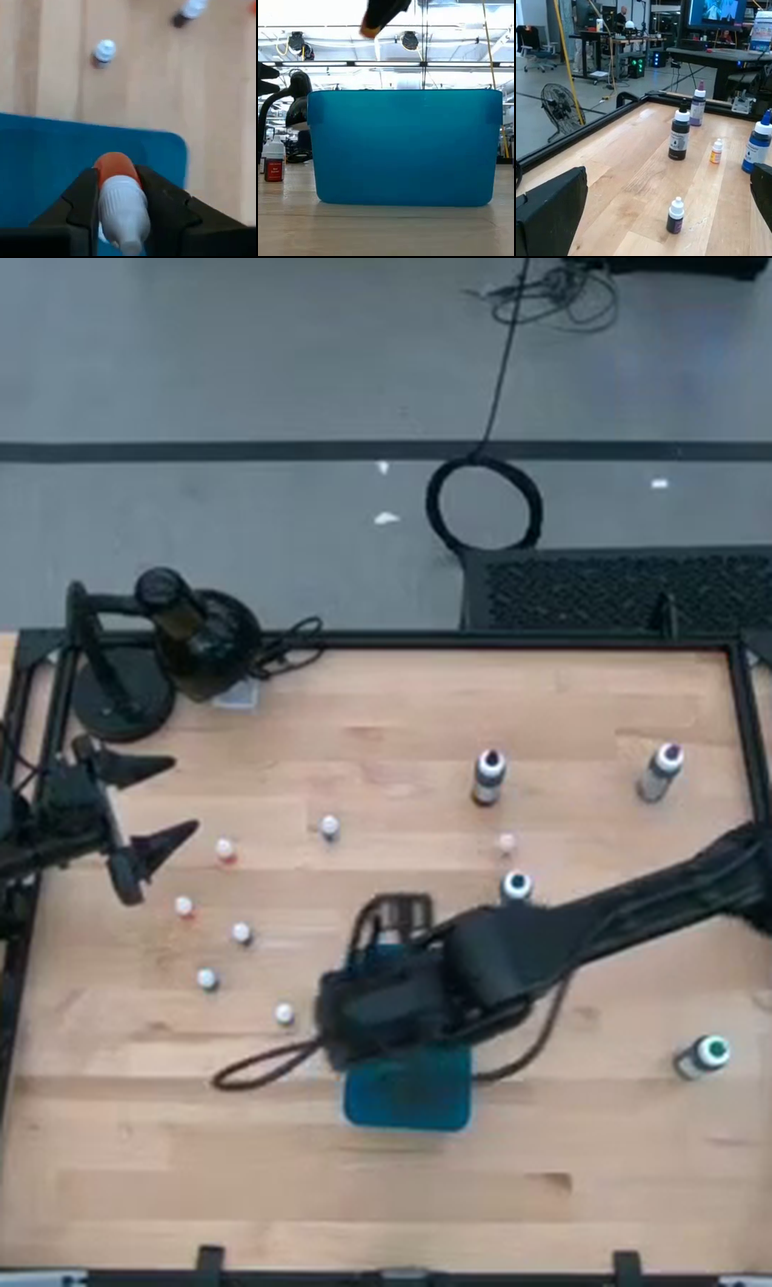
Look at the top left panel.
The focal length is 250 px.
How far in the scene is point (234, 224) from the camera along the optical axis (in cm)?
6.4

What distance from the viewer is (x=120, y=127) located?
0.269 meters

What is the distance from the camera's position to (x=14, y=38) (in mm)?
243

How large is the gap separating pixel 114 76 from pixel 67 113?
0.063 metres

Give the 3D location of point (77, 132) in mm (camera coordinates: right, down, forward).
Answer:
(-52, 5, 255)

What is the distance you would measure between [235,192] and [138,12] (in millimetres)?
231

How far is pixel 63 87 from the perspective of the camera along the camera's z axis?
10.04 inches

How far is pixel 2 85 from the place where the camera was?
0.238m

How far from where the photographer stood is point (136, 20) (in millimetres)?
281

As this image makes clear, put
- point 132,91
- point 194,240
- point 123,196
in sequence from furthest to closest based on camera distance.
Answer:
point 132,91, point 123,196, point 194,240

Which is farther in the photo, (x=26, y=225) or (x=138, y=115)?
(x=138, y=115)

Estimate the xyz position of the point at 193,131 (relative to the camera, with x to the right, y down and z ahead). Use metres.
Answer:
(0.072, 0.004, 0.296)

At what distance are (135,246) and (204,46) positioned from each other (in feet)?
0.908

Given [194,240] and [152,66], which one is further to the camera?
[152,66]

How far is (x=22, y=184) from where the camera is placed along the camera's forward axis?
238mm

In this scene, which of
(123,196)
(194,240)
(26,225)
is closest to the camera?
(194,240)

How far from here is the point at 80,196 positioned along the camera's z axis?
0.072 metres

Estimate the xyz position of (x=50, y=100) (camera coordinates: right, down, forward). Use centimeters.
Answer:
(-7.9, -2.8, 25.1)

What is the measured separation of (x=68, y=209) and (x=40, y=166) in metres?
0.195

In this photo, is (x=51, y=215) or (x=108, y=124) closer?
(x=51, y=215)

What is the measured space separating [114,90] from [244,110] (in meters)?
0.157

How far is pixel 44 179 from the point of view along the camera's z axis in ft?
0.802

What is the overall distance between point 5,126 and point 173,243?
8.45 inches
